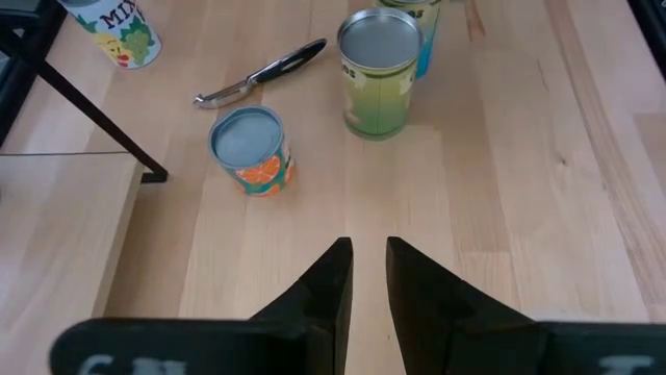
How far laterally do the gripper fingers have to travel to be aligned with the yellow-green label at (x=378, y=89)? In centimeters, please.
right: 2.3 cm
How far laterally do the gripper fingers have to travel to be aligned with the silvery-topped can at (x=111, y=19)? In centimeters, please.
left: 24.5 cm
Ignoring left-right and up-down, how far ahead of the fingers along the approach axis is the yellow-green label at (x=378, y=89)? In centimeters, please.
around 18.7 cm
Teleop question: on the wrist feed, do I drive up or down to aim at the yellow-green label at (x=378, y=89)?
up
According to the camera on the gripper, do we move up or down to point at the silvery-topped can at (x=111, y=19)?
up
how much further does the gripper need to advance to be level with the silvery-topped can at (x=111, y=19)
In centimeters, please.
around 29.1 cm
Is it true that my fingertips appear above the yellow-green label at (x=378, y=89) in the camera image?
no
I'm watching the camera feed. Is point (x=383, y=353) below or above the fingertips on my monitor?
below
